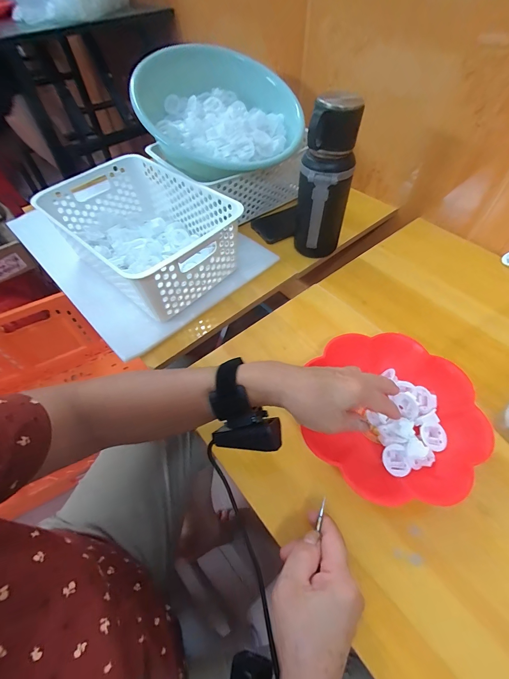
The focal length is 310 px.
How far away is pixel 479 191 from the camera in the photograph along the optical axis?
1.769ft

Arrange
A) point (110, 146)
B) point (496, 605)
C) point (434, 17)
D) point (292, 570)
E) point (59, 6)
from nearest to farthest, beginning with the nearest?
point (292, 570), point (496, 605), point (434, 17), point (59, 6), point (110, 146)

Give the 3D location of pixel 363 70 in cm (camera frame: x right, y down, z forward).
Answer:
(19.2, -47.6, 54.5)

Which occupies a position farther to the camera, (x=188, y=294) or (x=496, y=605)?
(x=188, y=294)

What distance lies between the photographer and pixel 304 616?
228 millimetres

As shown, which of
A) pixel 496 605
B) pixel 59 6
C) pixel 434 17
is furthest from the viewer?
pixel 59 6

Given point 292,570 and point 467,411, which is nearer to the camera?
point 292,570

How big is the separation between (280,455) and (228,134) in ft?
1.68

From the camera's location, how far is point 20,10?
0.59 m

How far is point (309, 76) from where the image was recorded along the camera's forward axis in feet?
2.27

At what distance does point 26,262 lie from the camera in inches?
30.07

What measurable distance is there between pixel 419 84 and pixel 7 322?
3.422 feet

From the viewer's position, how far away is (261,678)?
260mm

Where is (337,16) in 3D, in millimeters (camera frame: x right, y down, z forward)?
(163, -633, 604)

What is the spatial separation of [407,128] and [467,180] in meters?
0.15

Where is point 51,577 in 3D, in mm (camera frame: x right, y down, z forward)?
(-141, 165, 215)

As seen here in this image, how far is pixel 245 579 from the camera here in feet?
2.23

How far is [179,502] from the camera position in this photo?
19.31 inches

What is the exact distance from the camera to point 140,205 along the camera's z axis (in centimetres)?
61.3

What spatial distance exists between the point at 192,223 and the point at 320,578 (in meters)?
0.54

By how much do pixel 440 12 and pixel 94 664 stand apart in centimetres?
81.7

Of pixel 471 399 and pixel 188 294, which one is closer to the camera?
pixel 471 399

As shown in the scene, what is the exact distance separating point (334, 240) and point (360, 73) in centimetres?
30.3
